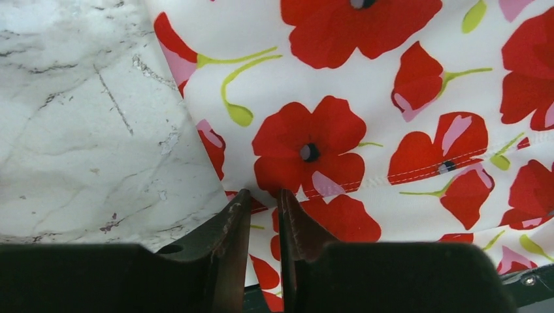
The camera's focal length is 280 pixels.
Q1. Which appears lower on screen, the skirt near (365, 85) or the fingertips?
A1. The fingertips are lower in the image.

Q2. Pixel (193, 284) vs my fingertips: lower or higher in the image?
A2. Pixel (193, 284) is lower in the image.

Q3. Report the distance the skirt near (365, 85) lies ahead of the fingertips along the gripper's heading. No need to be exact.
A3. Looks like 3 cm.

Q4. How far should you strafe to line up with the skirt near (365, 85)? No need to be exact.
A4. Estimate: 5 cm to the right.

